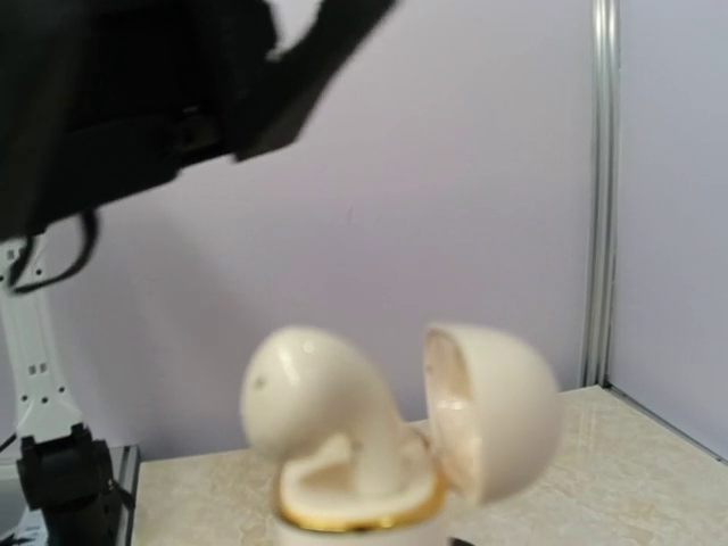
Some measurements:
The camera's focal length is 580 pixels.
1. Tell me the distance from the camera to point column 594, row 265. Tell me briefly.
I'd say 0.898 m.
2. Tell me the distance from the camera to point column 142, row 81. Tell me briefly.
I'd say 0.147 m.
3. Tell me the distance from the camera to point column 360, row 239. Tell me briefly.
I'd say 0.789 m.
